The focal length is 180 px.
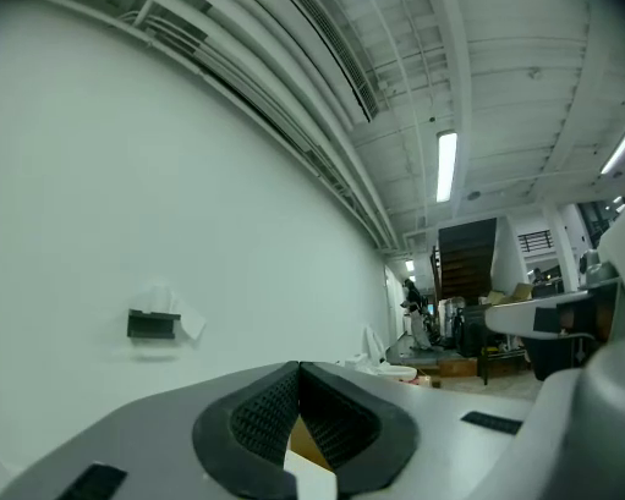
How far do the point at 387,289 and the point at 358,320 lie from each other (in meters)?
2.35

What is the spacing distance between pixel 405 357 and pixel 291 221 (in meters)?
3.23

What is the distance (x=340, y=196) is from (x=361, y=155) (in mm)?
557

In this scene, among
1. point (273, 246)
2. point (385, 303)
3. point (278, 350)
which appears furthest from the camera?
point (385, 303)

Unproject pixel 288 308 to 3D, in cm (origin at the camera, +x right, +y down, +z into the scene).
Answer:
(-15.9, 38.6, 116.5)

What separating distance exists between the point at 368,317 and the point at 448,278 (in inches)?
105.97

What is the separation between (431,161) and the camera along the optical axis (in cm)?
211.0

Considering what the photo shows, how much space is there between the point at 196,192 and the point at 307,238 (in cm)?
97.2

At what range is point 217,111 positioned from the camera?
3.303 feet

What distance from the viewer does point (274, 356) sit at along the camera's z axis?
0.96 meters

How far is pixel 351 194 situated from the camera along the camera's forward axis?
7.839ft

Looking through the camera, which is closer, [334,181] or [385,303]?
[334,181]

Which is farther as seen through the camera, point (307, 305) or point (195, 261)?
point (307, 305)

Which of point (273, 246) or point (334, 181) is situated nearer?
point (273, 246)

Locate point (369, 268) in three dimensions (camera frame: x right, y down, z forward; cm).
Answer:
(102.7, 31.5, 323.3)

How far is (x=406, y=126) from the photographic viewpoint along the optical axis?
5.617 feet

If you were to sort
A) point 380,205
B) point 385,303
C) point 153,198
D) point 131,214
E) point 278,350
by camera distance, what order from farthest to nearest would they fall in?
point 385,303 > point 380,205 > point 278,350 > point 153,198 > point 131,214

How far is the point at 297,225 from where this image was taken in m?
1.52

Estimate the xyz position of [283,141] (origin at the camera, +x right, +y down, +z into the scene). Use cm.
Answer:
(-23.0, -91.4, 144.0)

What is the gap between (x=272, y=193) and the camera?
4.345 ft

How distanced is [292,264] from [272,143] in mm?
1061

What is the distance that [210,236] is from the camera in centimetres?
81.7

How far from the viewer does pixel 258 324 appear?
36.43 inches
